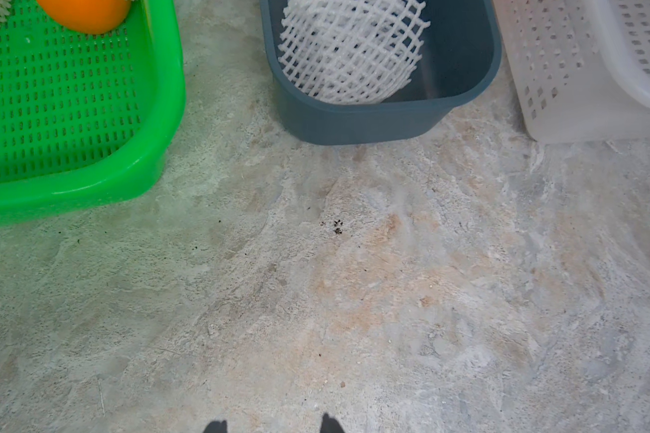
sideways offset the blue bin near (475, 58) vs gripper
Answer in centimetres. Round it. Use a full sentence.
Relative to the jaws, the side-to-side position of the blue bin near (475, 58) is 15 cm to the right.
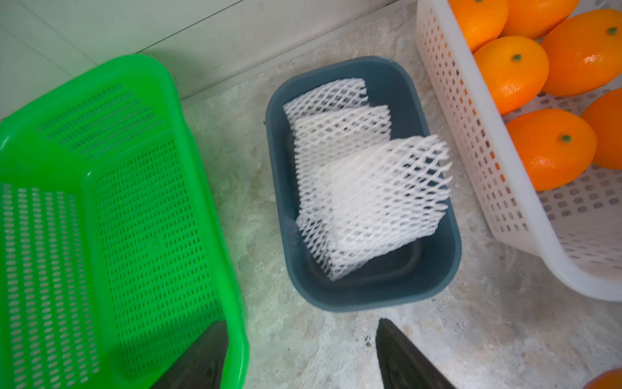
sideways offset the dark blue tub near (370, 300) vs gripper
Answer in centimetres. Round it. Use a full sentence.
Relative to the jaws, the side-to-side position of the dark blue tub near (370, 300) is 6 cm to the right.
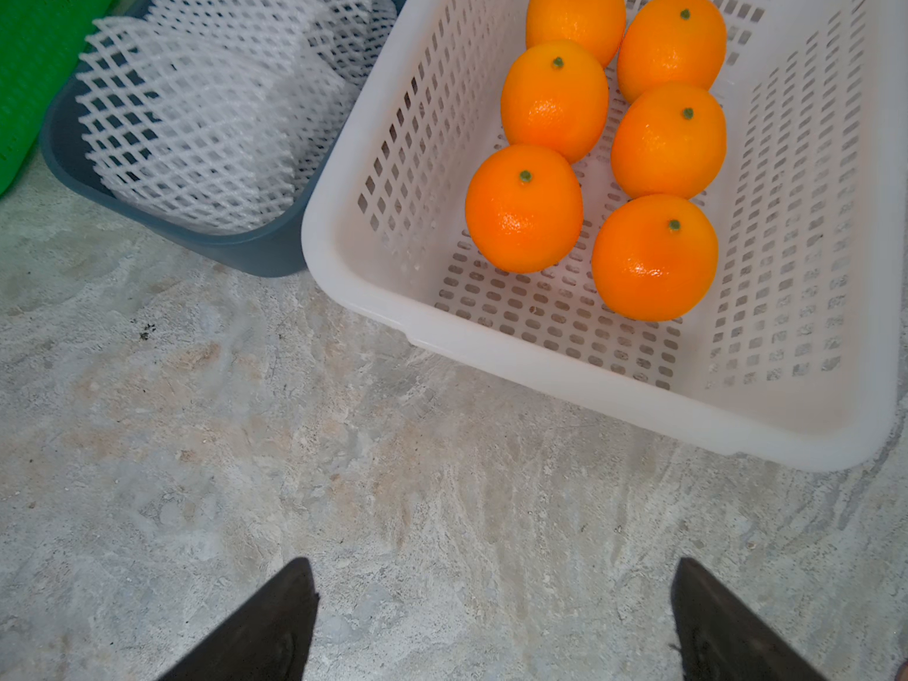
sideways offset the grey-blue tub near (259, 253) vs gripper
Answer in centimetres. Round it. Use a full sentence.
Relative to the jaws, the side-to-side position of the grey-blue tub near (259, 253) is 14 cm to the left.
